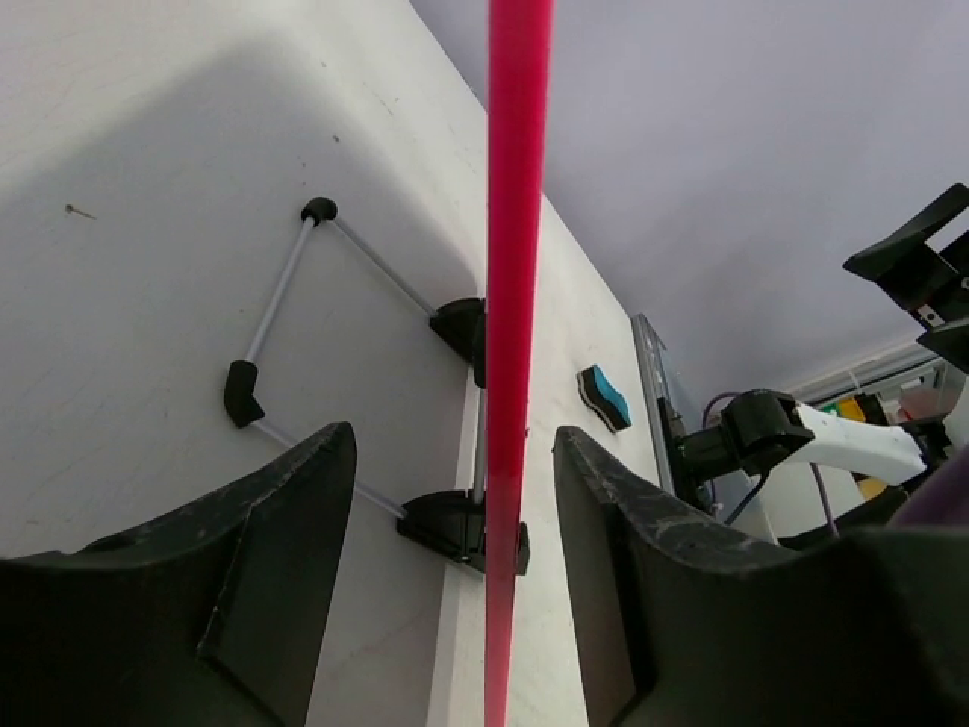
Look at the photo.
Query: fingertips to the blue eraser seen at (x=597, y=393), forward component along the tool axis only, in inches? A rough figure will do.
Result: The blue eraser seen at (x=597, y=393) is 10 inches ahead.
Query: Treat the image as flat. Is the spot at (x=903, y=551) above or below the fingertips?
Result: The spot at (x=903, y=551) appears below the fingertips in the image.
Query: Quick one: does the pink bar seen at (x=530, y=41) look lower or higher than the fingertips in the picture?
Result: The pink bar seen at (x=530, y=41) is higher in the picture.
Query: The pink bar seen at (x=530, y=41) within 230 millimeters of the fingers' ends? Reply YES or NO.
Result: YES
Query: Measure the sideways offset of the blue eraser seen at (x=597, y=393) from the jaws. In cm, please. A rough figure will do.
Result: Best guess: 12 centimeters right.
